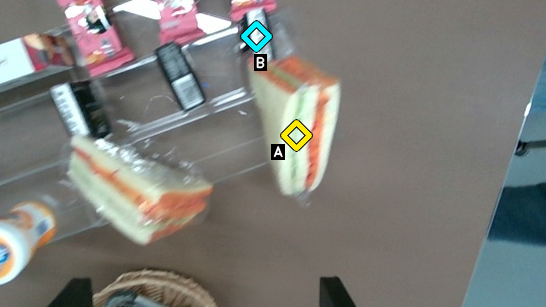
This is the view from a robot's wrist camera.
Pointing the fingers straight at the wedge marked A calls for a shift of 6.3 cm to the right and 3.9 cm up.
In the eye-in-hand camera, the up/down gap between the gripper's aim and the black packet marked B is 13.5 cm up.
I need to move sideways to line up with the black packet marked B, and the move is 3.2 cm to the right.
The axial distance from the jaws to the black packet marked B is 27.5 cm.
